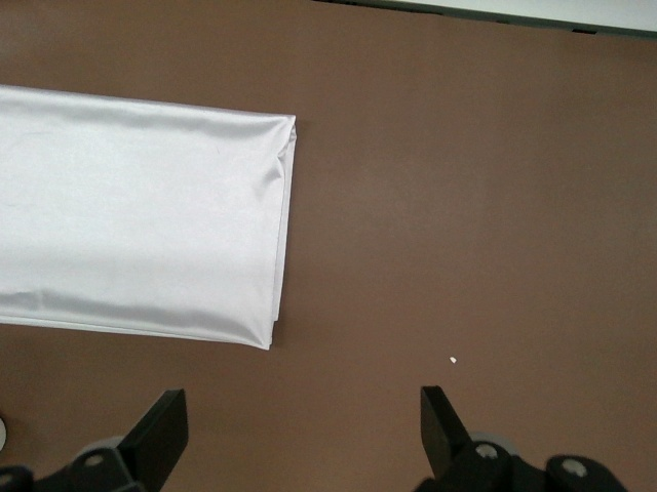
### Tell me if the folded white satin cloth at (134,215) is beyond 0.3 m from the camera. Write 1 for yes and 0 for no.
1

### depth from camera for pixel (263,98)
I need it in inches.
23.5 in.

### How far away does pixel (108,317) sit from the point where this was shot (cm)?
59.5 cm.

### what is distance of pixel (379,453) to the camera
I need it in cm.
62.5 cm.

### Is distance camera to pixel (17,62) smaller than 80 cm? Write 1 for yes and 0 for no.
1

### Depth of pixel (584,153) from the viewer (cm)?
61.2 cm.

